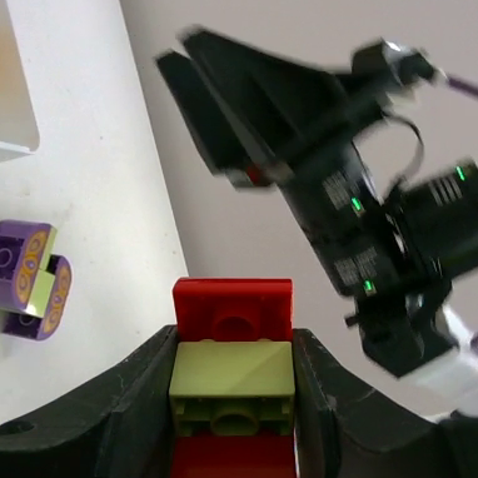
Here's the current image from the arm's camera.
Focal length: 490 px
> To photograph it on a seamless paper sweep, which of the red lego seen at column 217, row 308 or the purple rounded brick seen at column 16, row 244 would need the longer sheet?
The purple rounded brick.
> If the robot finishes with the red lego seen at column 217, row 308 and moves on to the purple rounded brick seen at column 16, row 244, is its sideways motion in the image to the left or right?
Left.
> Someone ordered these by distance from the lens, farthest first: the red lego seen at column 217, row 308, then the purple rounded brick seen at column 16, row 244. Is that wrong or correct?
Wrong.
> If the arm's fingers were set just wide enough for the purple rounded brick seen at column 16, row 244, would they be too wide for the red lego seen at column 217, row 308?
Yes.
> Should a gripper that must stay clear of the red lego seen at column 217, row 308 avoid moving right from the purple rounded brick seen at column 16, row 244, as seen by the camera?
Yes.
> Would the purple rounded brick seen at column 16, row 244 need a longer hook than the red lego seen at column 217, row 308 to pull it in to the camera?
Yes.
